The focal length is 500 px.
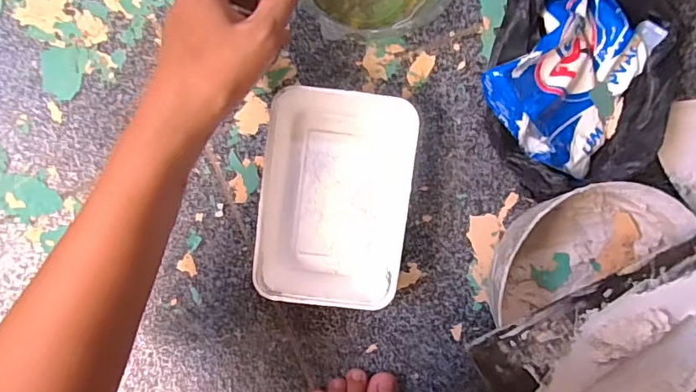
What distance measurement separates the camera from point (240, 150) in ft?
1.411

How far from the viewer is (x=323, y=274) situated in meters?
0.439

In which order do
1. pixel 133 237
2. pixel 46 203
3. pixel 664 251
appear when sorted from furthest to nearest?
pixel 46 203
pixel 664 251
pixel 133 237

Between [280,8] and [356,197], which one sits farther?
[356,197]

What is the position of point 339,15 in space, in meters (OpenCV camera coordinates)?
(-0.008, -0.150, 0.415)

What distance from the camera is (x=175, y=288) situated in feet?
1.438

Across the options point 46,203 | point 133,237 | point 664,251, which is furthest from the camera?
point 46,203

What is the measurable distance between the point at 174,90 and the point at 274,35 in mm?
66

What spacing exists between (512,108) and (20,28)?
40.3cm

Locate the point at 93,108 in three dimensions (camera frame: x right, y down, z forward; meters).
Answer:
(-0.217, -0.074, 0.418)

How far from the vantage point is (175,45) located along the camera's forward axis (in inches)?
11.28

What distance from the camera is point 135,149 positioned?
10.72 inches

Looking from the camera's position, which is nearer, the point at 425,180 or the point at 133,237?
the point at 133,237

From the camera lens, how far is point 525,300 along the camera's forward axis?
45.2 centimetres

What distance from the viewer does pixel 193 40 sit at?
0.928ft

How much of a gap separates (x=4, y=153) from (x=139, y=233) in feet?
0.757

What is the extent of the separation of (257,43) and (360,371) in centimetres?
30.3

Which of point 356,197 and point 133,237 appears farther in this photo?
point 356,197

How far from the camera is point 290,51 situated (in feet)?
1.388

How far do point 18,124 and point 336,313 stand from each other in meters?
0.318

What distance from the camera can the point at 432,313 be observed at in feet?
1.493

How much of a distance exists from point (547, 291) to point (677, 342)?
0.109 metres

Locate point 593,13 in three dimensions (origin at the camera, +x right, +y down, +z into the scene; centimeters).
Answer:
(19.9, -14.8, 41.3)
